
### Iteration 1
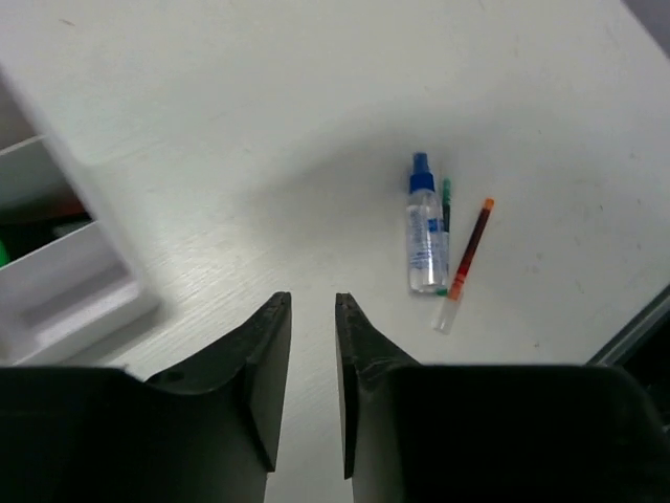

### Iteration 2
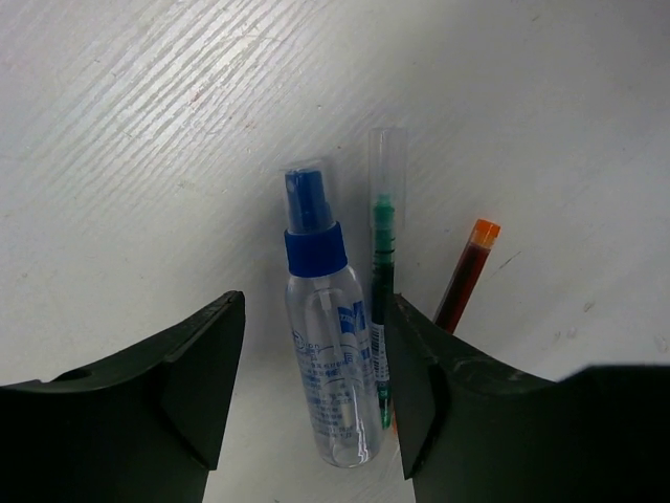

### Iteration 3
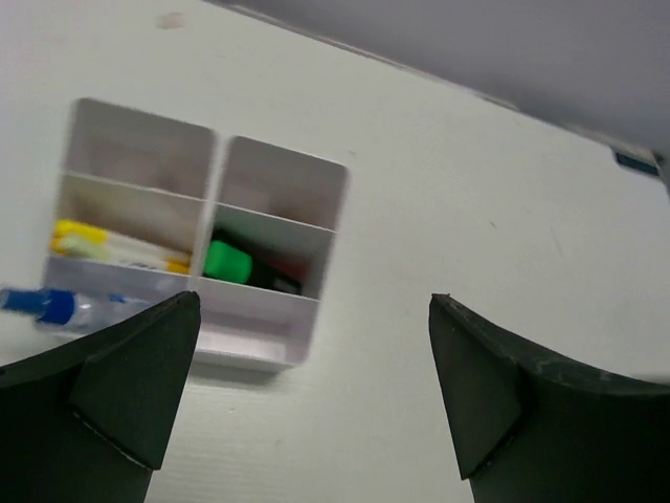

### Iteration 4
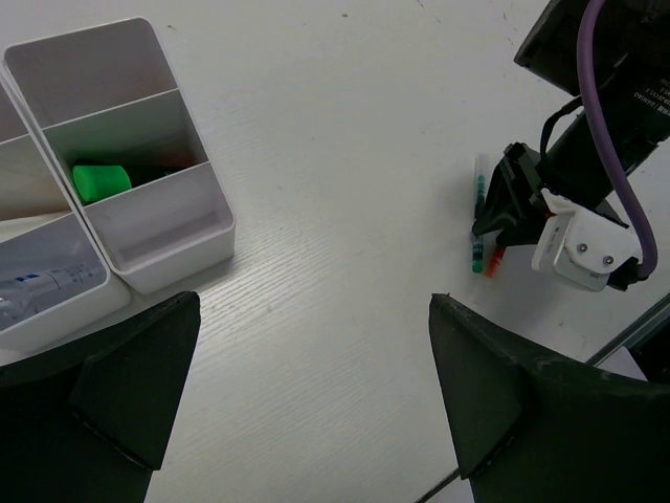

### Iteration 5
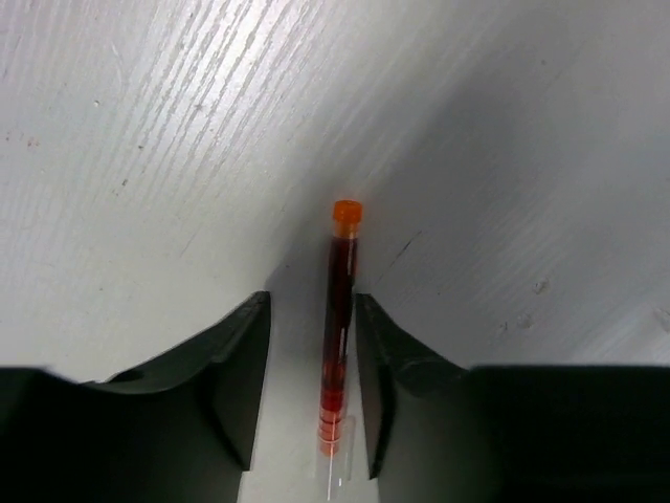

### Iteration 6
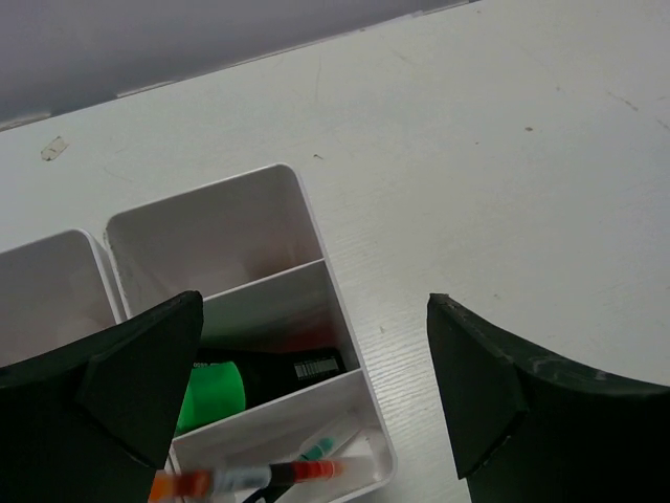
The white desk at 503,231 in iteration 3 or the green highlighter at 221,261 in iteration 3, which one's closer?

the green highlighter

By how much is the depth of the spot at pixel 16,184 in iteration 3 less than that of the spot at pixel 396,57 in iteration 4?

137 mm

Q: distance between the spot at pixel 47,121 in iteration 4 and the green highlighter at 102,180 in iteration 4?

68 mm

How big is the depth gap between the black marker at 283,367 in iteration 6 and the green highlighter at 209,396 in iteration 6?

39 mm

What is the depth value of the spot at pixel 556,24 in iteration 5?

112 mm

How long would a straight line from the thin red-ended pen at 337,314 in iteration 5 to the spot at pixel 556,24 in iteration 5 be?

110 mm

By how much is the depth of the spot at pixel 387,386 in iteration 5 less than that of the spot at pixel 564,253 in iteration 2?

119 mm

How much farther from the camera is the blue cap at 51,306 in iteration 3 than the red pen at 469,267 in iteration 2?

74 mm

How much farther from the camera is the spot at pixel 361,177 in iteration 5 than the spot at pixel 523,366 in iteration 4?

52 mm

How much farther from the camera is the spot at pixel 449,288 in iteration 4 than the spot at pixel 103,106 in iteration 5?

287 mm

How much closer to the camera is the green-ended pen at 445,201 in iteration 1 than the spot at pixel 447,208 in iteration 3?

119 mm

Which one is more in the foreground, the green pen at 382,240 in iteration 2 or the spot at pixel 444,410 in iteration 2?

the spot at pixel 444,410 in iteration 2

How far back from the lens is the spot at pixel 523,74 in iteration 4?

533 mm

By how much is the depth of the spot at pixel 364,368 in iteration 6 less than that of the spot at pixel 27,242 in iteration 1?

69 mm

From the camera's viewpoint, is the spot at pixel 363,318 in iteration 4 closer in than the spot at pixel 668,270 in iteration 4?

yes

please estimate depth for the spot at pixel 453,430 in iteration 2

65 mm

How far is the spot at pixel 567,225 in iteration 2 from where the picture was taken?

186 mm

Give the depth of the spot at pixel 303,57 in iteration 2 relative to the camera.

153 mm

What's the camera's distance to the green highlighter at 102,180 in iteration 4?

283 mm

